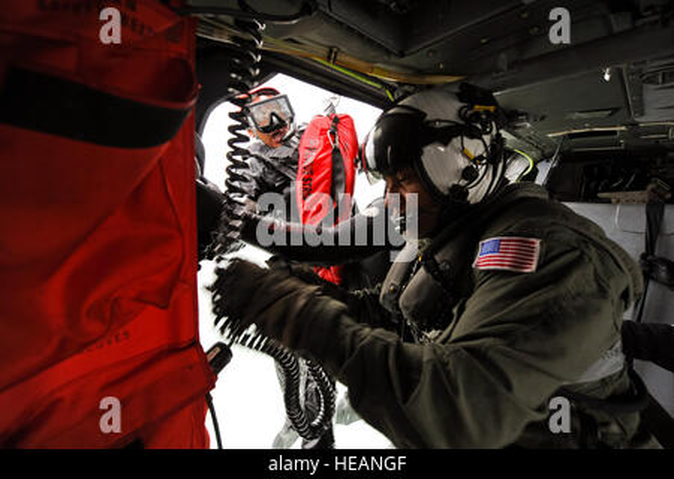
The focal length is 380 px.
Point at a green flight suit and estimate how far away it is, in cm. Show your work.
Location: (493, 340)
Opposite edges: (343, 382), (640, 292)
Span in pixels = sqrt((640 - 343)**2 + (382 - 292)**2) = 310 px
Physical span ~ 53.2 cm
Distance = focal length * physical span / span in pixels = 380 * 53.2 / 310 = 65.2 cm
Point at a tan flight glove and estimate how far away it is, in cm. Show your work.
Location: (268, 301)
Opposite edges: (210, 288), (343, 312)
Span in pixels = sqrt((343 - 210)**2 + (312 - 288)**2) = 135 px
Physical span ~ 25.6 cm
Distance = focal length * physical span / span in pixels = 380 * 25.6 / 135 = 72.1 cm
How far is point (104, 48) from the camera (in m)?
0.448
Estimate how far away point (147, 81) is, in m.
0.483
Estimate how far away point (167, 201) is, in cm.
54.7
